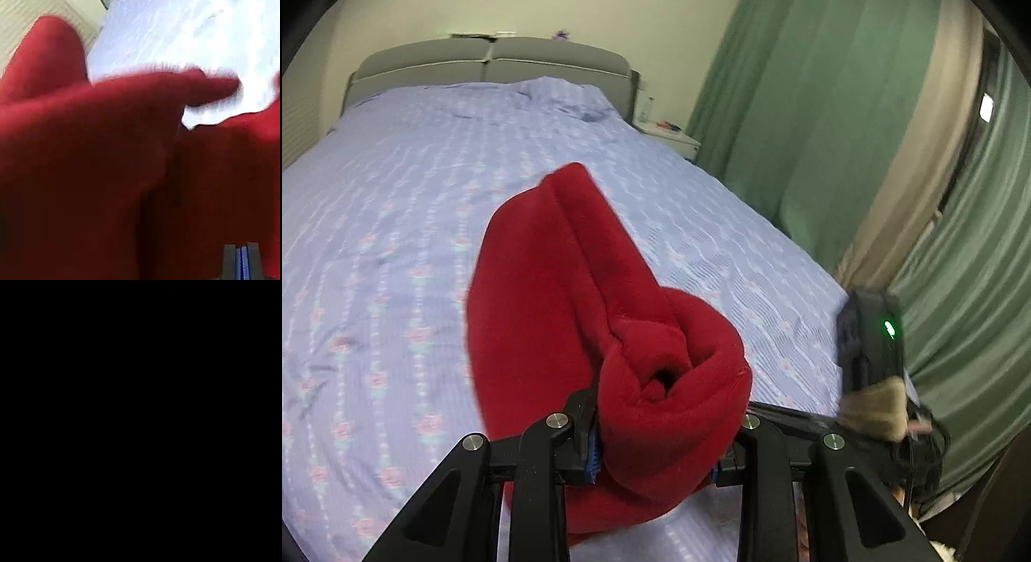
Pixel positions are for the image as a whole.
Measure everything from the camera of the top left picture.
Q1. From this vantage point, how far off is the spot at pixel (102, 39)?
A1. 122.3 centimeters.

Q2. From this vantage point, how far off is the spot at pixel (264, 173)?
A2. 17.0 centimeters.

Q3. From this vantage point, how far off is the spot at pixel (242, 120)?
A3. 22.0 centimeters.

Q4. From this vantage point, how far off is the spot at pixel (59, 13)?
A4. 223.0 centimeters.

Q5. From this vantage point, how far off is the spot at pixel (239, 262)?
A5. 9.4 centimeters.

Q6. From this vantage point, how far off is the spot at pixel (13, 167)?
A6. 10.1 centimeters.

Q7. Along the viewing direction, how far away is the spot at pixel (129, 61)?
A7. 62.7 centimeters.

